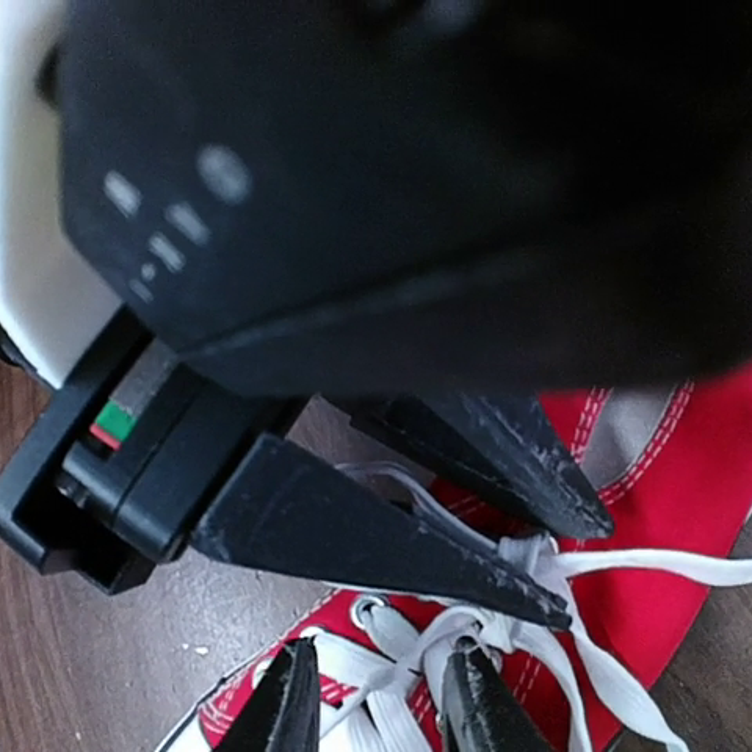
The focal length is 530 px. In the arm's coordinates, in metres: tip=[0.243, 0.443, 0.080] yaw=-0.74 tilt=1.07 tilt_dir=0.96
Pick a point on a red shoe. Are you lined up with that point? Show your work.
Red shoe: pixel (682, 461)
Spot straight below the gripper: (401, 665)
Offset right in the image ~ 0.078 m
Offset up in the image ~ 0.044 m
Image right, in the arm's axes = (cos(yaw), sin(yaw)) = (cos(-0.74), sin(-0.74)) = (0.738, -0.674)
Image up, in the arm's axes = (-sin(yaw), cos(yaw)) = (0.674, 0.738)
Move = offset right * image right + offset up * image up = 0.078 * (0.738, -0.674) + 0.044 * (0.674, 0.738) = (0.087, -0.020) m
Goal = tip + move = (0.243, 0.443) + (0.087, -0.020) = (0.330, 0.423) m
Length of the move = sqrt(0.087**2 + (-0.020)**2) = 0.089 m
Lined up (within 0.02 m)? 0.089 >= 0.02, so no
